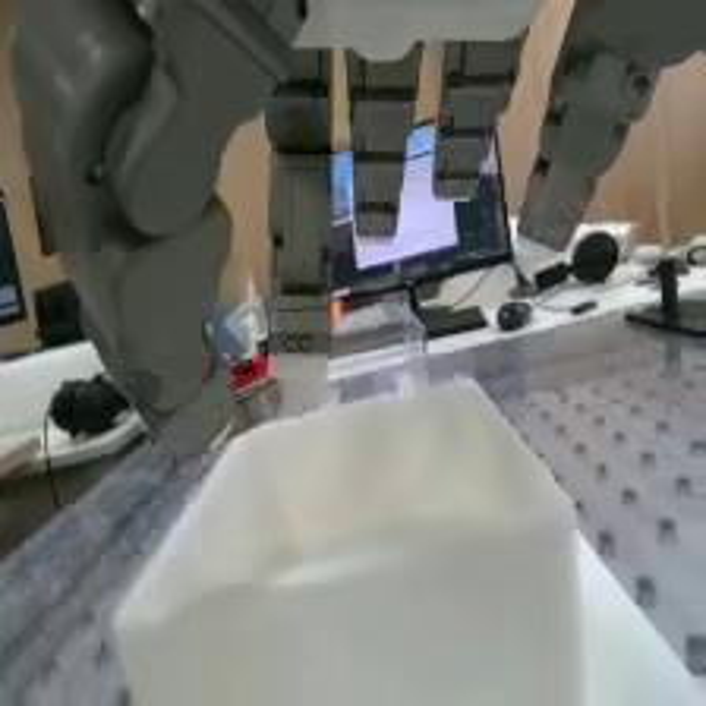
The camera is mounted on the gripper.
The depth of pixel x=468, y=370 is forty-three centimetres.
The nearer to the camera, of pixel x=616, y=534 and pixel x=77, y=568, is pixel x=616, y=534.
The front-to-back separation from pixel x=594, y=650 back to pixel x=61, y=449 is seventy-six centimetres.
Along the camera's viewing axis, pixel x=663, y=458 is twenty-one centimetres out.
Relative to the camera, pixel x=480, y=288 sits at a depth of one hundred twenty-eight centimetres.
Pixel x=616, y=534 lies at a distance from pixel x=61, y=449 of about one hundred two centimetres.
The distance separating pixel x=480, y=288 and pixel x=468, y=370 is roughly ninety centimetres.
